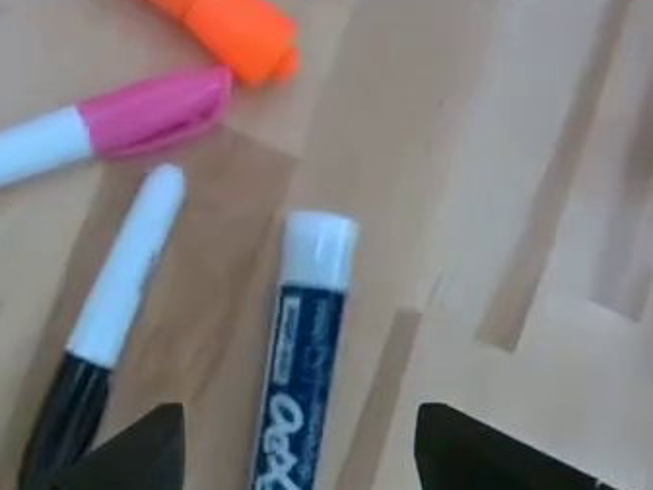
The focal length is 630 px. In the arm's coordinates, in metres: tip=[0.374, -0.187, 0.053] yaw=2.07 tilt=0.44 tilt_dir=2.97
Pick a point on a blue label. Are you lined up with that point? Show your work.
Blue label: pixel (304, 337)
Spot straight below the gripper: (223, 398)
Offset right in the image ≈ 0.017 m
Offset up in the image ≈ 0.016 m
Image right, in the arm's axes = (cos(yaw), sin(yaw)) = (cos(2.07), sin(2.07)) = (-0.479, 0.878)
Image up, in the arm's axes = (-sin(yaw), cos(yaw)) = (-0.878, -0.479)
Move = offset right × image right + offset up × image up = 0.017 × (-0.479, 0.878) + 0.016 × (-0.878, -0.479) = (-0.022, 0.007) m
New position = tip + move = (0.374, -0.187) + (-0.022, 0.007) = (0.352, -0.180) m
Length of the move = √((-0.022)² + 0.007²) = 0.023 m
Lined up (within 0.02 m)? 0.023 ≥ 0.02, so no
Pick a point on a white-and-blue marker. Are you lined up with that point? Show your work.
White-and-blue marker: pixel (319, 234)
Spot straight below the gripper: (223, 398)
Offset right in the image ≈ 0.021 m
Offset up in the image ≈ 0.042 m
Image right, in the arm's axes = (cos(yaw), sin(yaw)) = (cos(2.07), sin(2.07)) = (-0.479, 0.878)
Image up, in the arm's axes = (-sin(yaw), cos(yaw)) = (-0.878, -0.479)
Move = offset right × image right + offset up × image up = 0.021 × (-0.479, 0.878) + 0.042 × (-0.878, -0.479) = (-0.047, -0.002) m
New position = tip + move = (0.374, -0.187) + (-0.047, -0.002) = (0.327, -0.189) m
Length of the move = √((-0.047)² + (-0.002)²) = 0.047 m
Lined up (within 0.02 m)? 0.047 ≥ 0.02, so no
